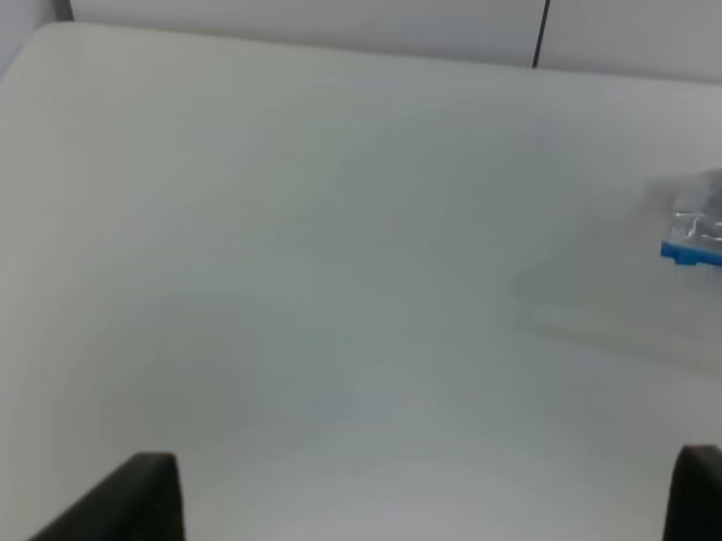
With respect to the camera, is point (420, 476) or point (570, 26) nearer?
point (420, 476)

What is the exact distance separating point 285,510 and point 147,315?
0.449ft

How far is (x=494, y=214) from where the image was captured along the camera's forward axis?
503 millimetres

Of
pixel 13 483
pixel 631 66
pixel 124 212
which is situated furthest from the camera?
pixel 631 66

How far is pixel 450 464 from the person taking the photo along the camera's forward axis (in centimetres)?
37.3

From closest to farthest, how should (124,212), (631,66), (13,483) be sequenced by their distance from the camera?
(13,483)
(124,212)
(631,66)

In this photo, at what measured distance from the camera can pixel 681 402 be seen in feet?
1.305

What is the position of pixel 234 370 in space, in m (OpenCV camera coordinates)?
(-0.060, 0.048, 0.413)

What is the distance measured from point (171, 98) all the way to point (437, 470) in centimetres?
34.4

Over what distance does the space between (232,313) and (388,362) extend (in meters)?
0.085

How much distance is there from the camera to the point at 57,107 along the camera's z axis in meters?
0.588

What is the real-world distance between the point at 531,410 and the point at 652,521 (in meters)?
0.071

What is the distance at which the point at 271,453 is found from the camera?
1.238 feet

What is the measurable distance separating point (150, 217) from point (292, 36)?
0.259m

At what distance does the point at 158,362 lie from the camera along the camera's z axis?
41.7cm

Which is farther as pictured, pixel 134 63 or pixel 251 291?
pixel 134 63

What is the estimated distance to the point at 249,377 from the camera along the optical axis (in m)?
0.410

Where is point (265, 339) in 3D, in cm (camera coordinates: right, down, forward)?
(-4.7, 3.4, 42.8)

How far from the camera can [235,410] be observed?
0.395 meters

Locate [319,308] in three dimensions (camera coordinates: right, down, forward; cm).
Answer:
(-2.1, 1.9, 44.4)

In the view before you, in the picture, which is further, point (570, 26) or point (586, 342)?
point (570, 26)

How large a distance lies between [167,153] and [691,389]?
13.27 inches

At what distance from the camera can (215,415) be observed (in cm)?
39.3
